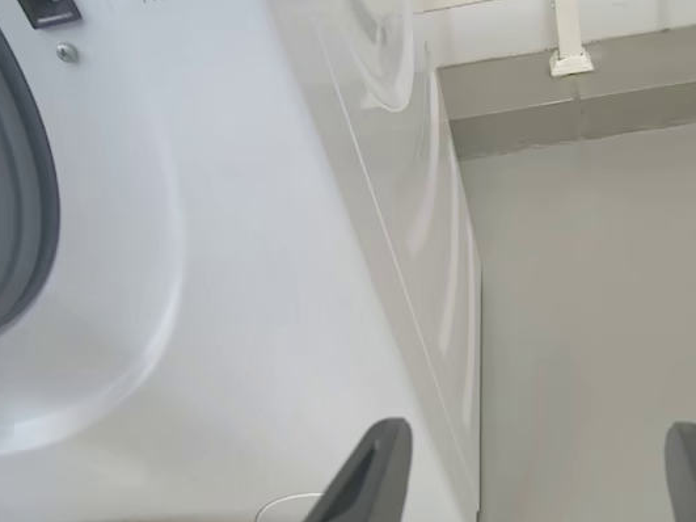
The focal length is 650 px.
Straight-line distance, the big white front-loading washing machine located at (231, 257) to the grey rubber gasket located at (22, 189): 4 inches.
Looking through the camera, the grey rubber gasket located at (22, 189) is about 14 inches away.
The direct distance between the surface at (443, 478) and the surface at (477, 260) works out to 15 inches.
